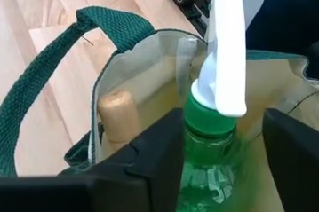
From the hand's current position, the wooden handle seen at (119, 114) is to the left.
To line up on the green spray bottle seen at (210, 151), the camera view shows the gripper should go down.
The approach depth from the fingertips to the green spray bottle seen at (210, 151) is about 1.6 cm.
